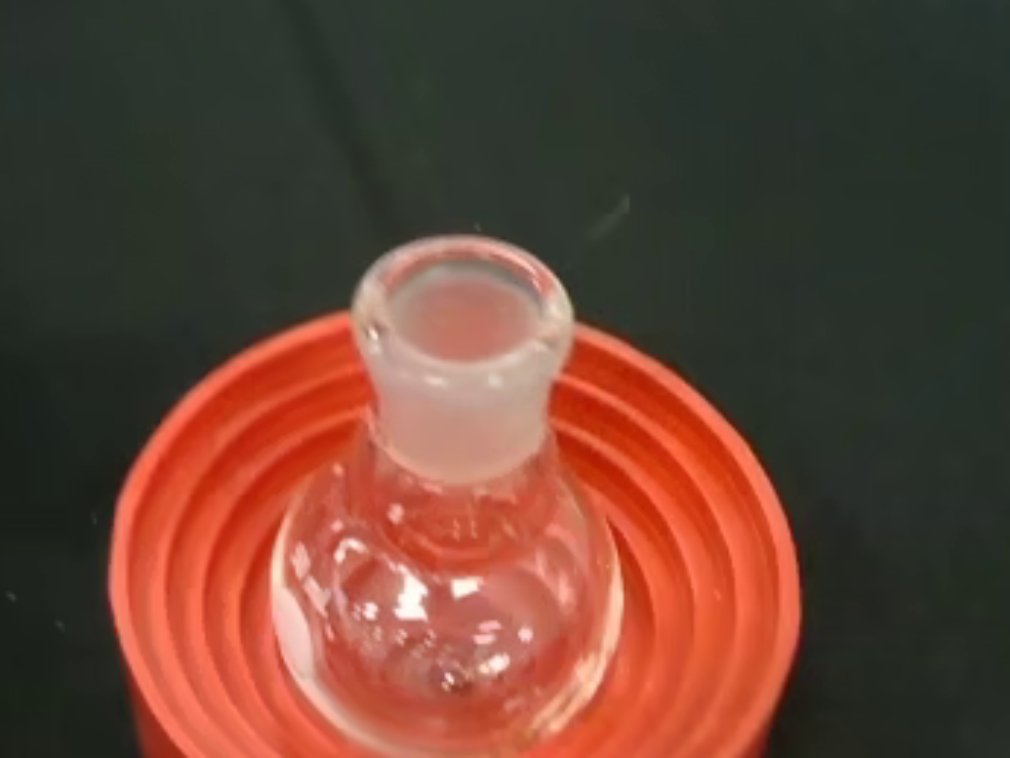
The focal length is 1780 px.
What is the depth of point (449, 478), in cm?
22.2
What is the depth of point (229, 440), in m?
0.267
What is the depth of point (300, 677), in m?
0.246
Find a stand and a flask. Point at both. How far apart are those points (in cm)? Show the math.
Stand: pixel (200, 733), depth ≈ 23.3 cm
Flask: pixel (458, 539), depth ≈ 23.0 cm
Difference in the image plane ≈ 4.2 cm
Depth difference = 23.3 - 23.0 = 0.3 cm
Distance = √(difference in the image plane² + depth difference²) = √(4.2² + 0.3²) = 4.2 cm
